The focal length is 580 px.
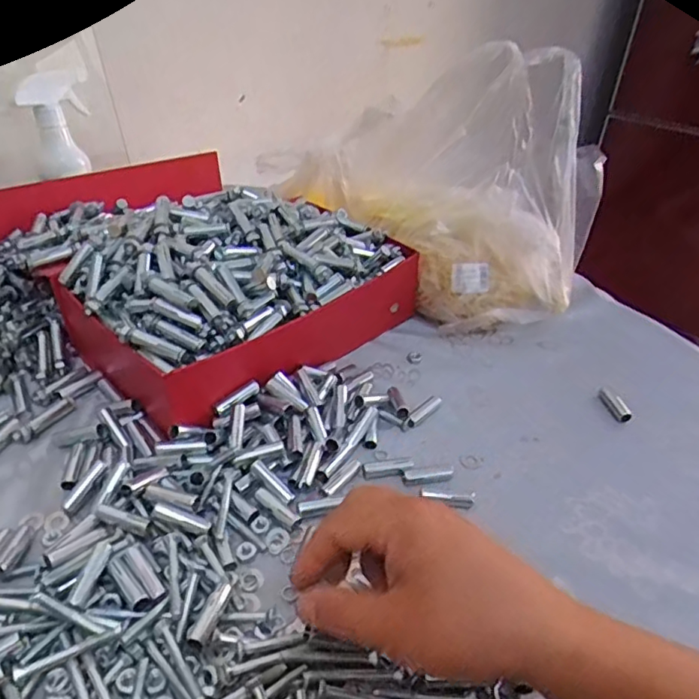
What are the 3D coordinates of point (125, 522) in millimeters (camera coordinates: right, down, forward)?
(-150, 116, 390)

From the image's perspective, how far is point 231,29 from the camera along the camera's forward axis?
2.998ft

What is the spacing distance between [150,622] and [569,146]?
21.26 inches

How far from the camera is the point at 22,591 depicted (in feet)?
1.155

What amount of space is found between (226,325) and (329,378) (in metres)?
0.101

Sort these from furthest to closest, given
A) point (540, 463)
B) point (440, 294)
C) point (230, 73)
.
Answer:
point (230, 73), point (440, 294), point (540, 463)

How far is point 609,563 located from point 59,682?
35.2 cm

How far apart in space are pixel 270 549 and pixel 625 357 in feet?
1.357

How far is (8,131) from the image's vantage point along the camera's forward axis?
0.719 meters

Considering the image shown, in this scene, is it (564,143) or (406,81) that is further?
(406,81)

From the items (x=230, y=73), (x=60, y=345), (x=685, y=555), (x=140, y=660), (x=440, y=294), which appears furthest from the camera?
(x=230, y=73)

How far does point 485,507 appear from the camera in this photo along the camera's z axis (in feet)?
1.419

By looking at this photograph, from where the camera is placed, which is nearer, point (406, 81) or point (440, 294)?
point (440, 294)

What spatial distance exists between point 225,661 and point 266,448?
0.152 metres

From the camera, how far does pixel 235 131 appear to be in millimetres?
913

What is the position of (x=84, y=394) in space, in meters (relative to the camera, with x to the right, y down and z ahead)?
(-0.230, 0.039, 0.505)

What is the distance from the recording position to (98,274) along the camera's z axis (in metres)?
0.492

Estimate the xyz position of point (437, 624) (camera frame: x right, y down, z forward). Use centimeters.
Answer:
(4.0, 12.6, 26.7)

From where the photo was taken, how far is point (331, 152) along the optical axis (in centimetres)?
67.2

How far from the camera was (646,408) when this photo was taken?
0.531 m

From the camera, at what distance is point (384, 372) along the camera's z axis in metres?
0.560

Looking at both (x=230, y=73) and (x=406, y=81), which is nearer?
(x=230, y=73)

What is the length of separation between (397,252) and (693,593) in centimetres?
38.0
